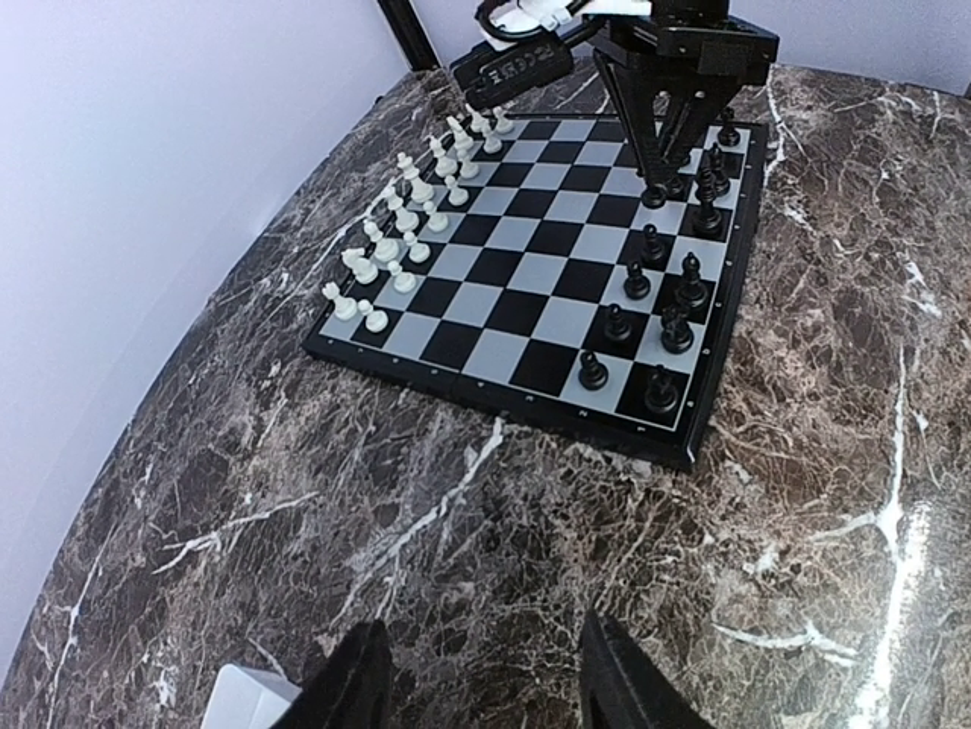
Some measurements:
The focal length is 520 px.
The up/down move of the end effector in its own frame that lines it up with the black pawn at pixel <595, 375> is 2.4 cm down.
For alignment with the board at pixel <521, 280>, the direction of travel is right.
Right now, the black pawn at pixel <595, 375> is 18.7 cm from the gripper tips.
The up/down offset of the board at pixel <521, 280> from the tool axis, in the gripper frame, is 0.4 cm up.
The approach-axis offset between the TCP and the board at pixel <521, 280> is 25.9 cm.
